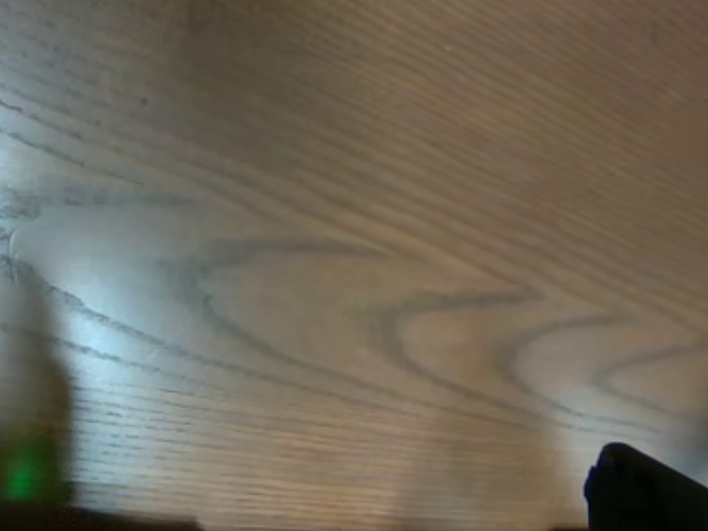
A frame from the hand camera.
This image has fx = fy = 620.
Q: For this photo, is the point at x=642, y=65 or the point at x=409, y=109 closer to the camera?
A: point at x=409, y=109
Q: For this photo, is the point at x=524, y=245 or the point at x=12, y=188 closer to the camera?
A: point at x=12, y=188
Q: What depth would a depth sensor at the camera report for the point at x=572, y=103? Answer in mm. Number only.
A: 317
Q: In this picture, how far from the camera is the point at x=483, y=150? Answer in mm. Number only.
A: 307
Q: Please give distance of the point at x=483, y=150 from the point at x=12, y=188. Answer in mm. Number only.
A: 211
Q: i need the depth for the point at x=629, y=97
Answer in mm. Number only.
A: 331
